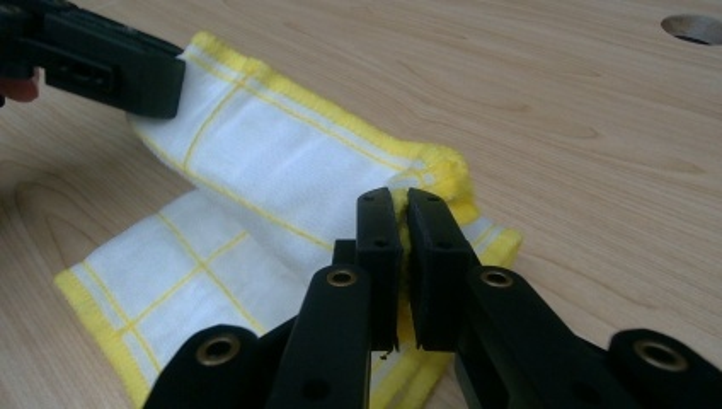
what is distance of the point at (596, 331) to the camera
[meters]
0.141 m
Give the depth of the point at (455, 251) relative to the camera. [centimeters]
7.2 cm
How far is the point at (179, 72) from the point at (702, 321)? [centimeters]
21.0 cm
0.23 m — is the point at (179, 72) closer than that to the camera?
yes
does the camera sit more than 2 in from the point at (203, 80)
yes
